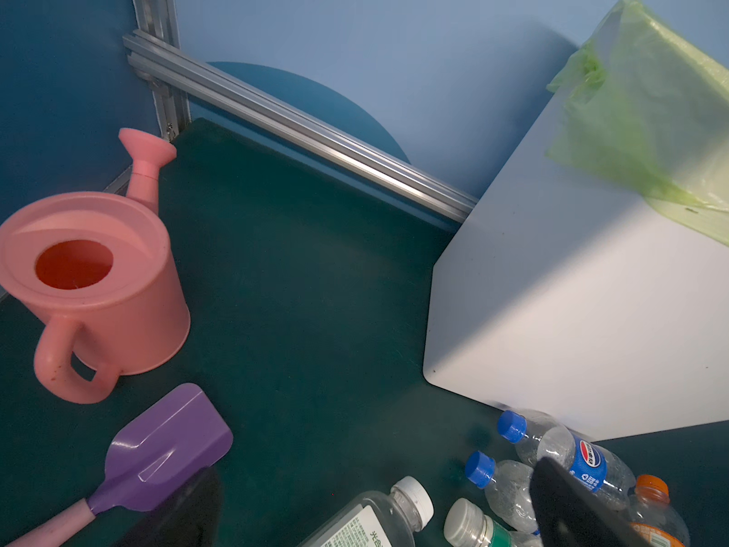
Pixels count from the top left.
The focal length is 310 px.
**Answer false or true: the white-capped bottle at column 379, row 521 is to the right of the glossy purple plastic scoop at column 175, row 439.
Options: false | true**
true

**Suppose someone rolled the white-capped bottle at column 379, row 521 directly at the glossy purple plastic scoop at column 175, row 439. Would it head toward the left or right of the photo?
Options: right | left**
left

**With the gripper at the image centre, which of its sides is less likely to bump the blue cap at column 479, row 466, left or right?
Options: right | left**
left

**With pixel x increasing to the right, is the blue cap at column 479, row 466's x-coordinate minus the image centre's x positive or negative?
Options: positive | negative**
positive

